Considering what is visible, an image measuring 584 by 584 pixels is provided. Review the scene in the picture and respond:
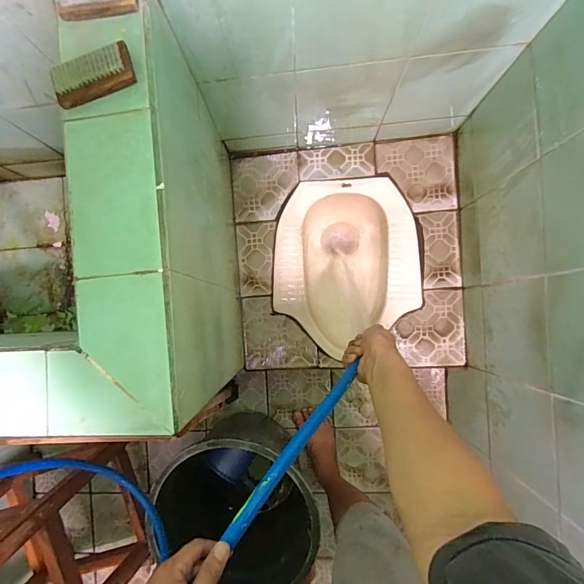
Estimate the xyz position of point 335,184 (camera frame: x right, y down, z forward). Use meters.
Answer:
(0.114, -0.292, 1.100)

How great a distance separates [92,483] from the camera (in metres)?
1.245

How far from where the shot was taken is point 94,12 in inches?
18.94

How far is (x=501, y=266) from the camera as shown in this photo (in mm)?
881

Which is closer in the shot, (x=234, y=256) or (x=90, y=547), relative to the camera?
(x=234, y=256)

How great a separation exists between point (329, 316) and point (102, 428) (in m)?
0.727

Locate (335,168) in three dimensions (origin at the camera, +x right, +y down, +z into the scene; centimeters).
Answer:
(11.4, -33.7, 110.4)

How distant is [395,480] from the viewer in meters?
0.406

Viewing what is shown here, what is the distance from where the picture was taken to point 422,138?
3.603 feet

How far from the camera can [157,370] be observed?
0.461 m

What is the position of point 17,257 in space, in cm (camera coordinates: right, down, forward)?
(-84.9, -10.7, 112.7)

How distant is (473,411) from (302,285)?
21.29 inches

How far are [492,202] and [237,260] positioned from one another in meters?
0.624

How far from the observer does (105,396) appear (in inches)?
18.31

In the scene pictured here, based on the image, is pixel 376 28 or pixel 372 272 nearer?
pixel 376 28

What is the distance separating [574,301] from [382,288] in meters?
0.485

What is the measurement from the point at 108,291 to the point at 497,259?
2.627 feet

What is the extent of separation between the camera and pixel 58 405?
0.460m

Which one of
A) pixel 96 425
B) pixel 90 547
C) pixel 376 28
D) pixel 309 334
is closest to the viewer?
pixel 96 425

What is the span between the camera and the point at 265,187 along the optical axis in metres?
1.091

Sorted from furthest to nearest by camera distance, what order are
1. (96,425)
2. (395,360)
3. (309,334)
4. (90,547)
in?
(90,547) > (309,334) > (395,360) > (96,425)

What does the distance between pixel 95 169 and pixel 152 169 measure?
2.81 inches
